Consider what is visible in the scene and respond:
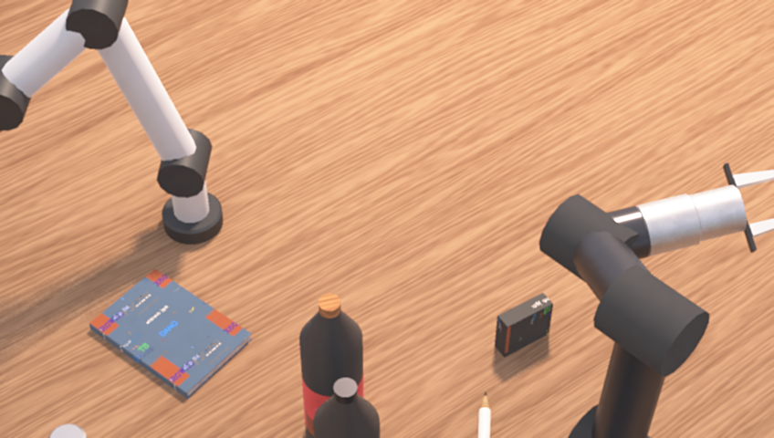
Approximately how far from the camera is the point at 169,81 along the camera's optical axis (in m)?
2.636

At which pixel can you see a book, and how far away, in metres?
(171, 332), 2.215 metres

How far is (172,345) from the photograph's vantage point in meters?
2.198

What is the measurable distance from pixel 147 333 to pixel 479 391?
530mm

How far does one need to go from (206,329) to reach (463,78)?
74.6cm

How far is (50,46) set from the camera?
2042mm

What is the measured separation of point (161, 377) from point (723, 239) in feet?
3.160

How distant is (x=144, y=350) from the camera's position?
2191 mm

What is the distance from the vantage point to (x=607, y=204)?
242.6cm

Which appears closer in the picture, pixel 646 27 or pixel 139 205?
pixel 139 205

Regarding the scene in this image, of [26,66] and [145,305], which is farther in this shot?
[145,305]

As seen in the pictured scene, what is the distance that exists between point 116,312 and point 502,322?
61.6 centimetres

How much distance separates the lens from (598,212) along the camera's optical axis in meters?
1.892

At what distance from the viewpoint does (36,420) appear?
6.960ft

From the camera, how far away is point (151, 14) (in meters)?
2.769

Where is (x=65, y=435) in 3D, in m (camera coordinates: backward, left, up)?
(-1.944, 0.446, -0.300)

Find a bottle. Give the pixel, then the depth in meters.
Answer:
[329, 355], 1.903 meters

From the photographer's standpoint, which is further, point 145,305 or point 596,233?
point 145,305

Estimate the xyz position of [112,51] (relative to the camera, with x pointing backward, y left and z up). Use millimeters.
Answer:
(-2078, 406, 248)
